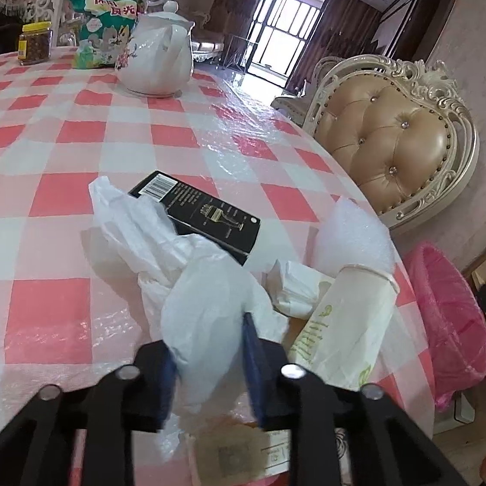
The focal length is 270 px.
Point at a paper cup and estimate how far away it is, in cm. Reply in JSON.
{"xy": [346, 319], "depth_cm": 13.1}
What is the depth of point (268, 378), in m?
0.078
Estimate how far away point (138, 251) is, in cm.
12.5
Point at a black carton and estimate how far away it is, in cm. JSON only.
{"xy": [208, 217], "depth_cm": 16.4}
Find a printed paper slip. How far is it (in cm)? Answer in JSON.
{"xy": [238, 455], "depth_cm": 10.2}
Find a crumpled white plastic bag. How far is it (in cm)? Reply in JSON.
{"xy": [195, 302], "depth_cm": 10.6}
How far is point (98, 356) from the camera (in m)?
0.130
